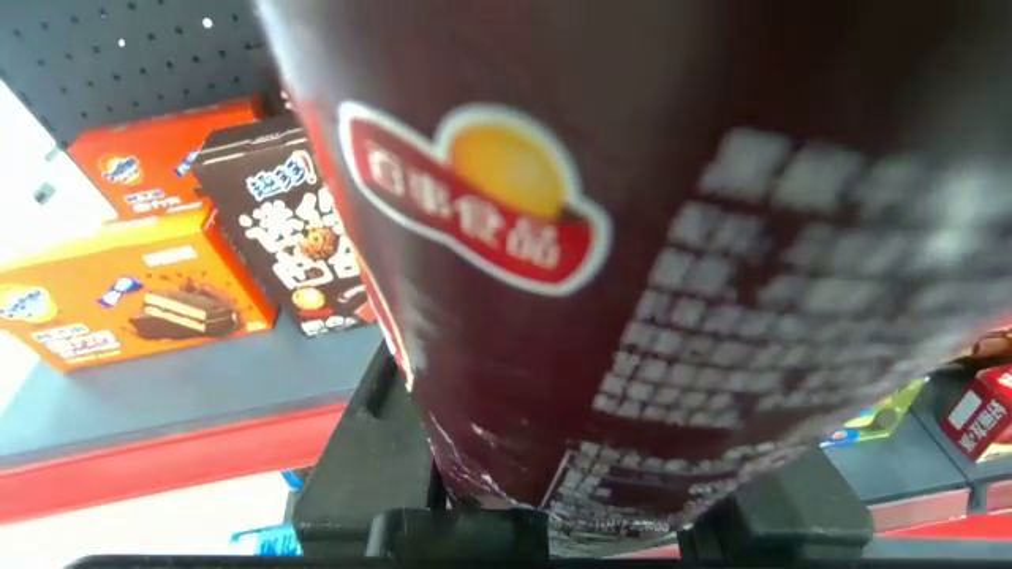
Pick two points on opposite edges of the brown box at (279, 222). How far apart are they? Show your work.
Actual span ≈ 14.5 cm
Edges: (238, 127), (327, 331)
Span in pixels = √((327 − 238)² + (331 − 127)²) = 223 px
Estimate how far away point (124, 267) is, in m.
0.341
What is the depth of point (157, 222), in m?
0.334
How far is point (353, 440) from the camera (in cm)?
7.9
